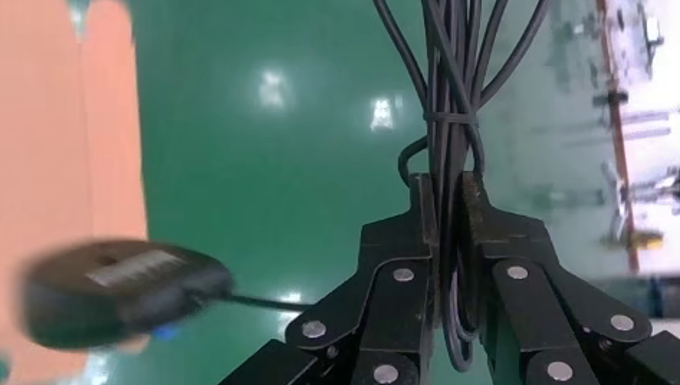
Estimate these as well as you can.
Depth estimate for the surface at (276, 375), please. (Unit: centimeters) 9.3 cm
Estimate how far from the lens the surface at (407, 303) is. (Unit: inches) 4.2 in
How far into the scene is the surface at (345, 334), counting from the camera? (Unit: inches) 4.0 in
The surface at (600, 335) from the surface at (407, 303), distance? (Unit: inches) 1.3 in
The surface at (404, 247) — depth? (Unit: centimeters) 12.6 cm
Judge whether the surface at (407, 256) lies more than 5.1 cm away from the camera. Yes
